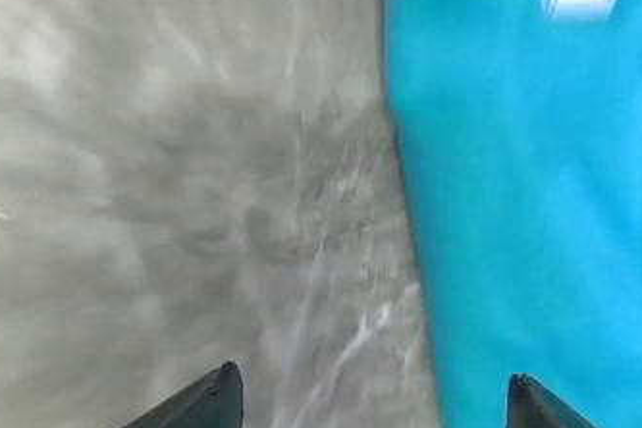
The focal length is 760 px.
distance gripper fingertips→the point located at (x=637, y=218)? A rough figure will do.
190mm
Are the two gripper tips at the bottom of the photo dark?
Yes, both gripper tips are dark.
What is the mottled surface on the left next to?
It is next to a bright blue item on its right.
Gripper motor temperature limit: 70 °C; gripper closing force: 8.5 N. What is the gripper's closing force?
8.5 N.
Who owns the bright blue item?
Can't tell from the photo.
